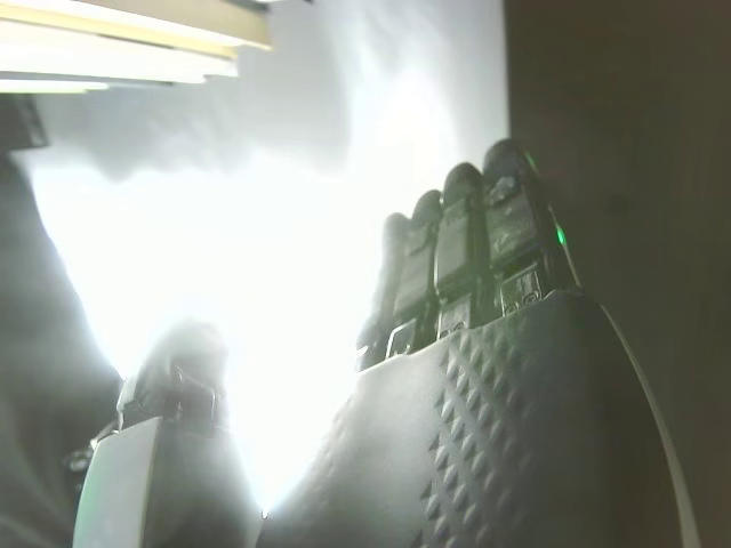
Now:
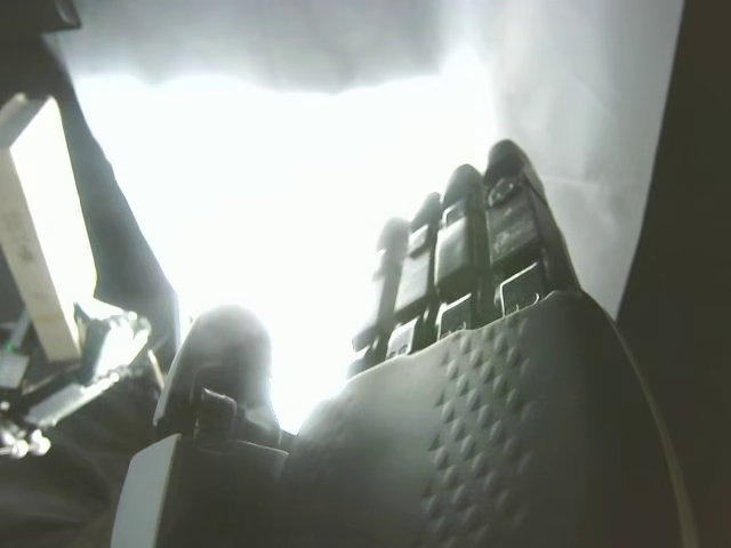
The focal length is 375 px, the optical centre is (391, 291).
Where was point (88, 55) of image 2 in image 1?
[52, 169]
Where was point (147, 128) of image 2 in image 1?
[105, 229]
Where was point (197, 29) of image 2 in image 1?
[155, 151]
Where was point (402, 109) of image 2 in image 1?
[329, 214]
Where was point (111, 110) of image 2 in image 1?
[70, 214]
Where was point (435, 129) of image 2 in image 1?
[356, 230]
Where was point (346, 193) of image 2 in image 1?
[288, 280]
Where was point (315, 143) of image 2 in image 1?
[259, 240]
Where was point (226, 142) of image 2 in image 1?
[179, 240]
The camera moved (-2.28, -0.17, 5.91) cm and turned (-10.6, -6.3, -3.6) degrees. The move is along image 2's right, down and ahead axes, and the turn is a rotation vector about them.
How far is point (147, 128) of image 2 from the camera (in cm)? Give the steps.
In image 1: (105, 229)
Lens distortion: small
Corrected for the turn = (105, 229) rotated by (10.6, 6.3, 3.6) degrees = (159, 146)
Disparity in y = 146 - 128 = 18 px
Pixels from centre = 146 - 291 = -145 px
Depth = (focal length * move down - pixels from centre * move ahead) / disparity = (375 * (-0.17) - (-145) * 5.91) / 18 = (-63.75 - (-856.95)) / 18 = 793.2 / 18 = 44.1 cm
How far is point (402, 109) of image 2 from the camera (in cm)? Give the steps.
In image 1: (329, 214)
Lens distortion: small
Corrected for the turn = (329, 214) rotated by (10.6, 6.3, 3.6) degrees = (376, 137)
Disparity in y = 137 - 109 = 28 px
Pixels from centre = 137 - 291 = -154 px
Depth = (focal length * move down - pixels from centre * move ahead) / disparity = (375 * (-0.17) - (-154) * 5.91) / 28 = (-63.75 - (-910.14)) / 28 = 846.39 / 28 = 30.2 cm
